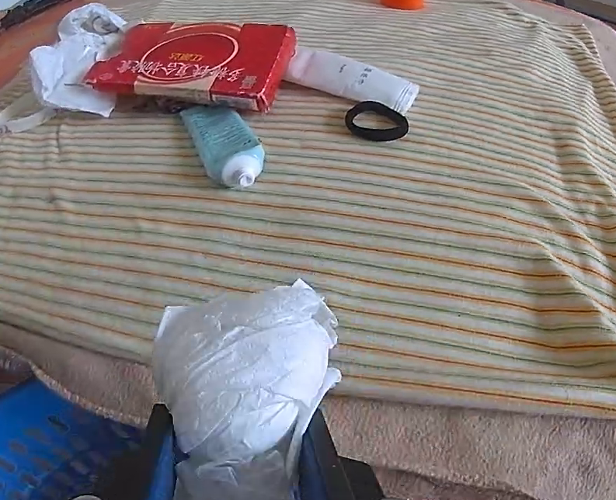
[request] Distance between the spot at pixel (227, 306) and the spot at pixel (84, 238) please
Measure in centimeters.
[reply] ~17.4 centimeters.
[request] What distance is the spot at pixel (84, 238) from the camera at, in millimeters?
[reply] ~257 millimeters.
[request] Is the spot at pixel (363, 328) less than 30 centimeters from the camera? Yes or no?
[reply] Yes.
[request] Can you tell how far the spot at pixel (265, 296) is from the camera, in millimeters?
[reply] ~126 millimeters.
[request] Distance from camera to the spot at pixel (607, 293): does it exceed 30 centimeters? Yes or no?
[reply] No.
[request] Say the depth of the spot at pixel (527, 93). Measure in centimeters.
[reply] ~33.5 centimeters.
